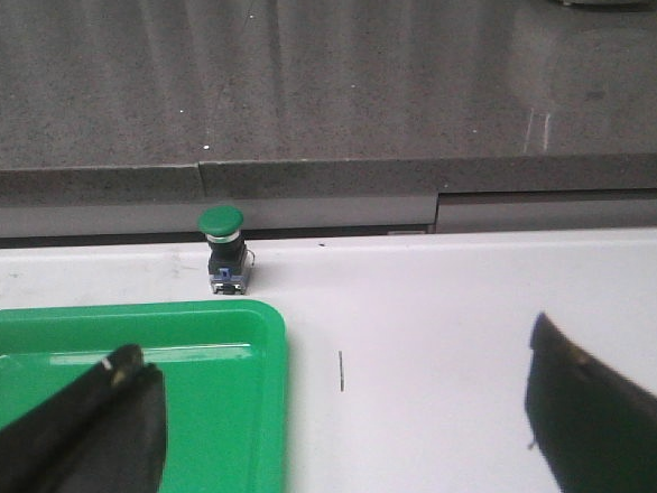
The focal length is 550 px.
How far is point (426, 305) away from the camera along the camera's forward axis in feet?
1.601

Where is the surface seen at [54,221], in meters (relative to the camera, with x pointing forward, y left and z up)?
(0.554, 0.273, 0.025)

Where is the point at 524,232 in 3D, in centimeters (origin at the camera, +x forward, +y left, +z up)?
(56.6, -20.0, 1.4)

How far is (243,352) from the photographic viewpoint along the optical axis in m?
0.451

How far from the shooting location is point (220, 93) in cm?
61.5

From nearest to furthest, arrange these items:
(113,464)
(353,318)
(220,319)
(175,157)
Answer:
(113,464) → (220,319) → (353,318) → (175,157)

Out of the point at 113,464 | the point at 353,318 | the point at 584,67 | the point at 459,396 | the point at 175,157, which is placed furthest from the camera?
the point at 584,67

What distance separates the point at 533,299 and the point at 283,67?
0.398 metres

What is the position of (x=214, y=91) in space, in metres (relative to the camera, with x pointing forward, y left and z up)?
(0.621, 0.129, 0.176)

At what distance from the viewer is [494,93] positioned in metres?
0.605

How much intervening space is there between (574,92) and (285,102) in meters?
0.316

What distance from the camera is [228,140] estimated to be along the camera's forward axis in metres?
0.534

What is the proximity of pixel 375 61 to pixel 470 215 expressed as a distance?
249 mm

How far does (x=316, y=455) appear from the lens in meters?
0.383

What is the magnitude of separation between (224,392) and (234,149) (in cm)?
22.5

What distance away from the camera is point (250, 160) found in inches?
19.83

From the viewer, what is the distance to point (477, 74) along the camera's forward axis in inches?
25.47

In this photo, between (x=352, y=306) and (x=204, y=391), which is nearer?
(x=204, y=391)

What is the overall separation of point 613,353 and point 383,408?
0.627 ft

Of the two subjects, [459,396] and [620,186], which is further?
[620,186]

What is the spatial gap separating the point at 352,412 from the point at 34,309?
268mm

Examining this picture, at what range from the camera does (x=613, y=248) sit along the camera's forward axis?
542 mm

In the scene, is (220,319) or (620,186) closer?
(220,319)
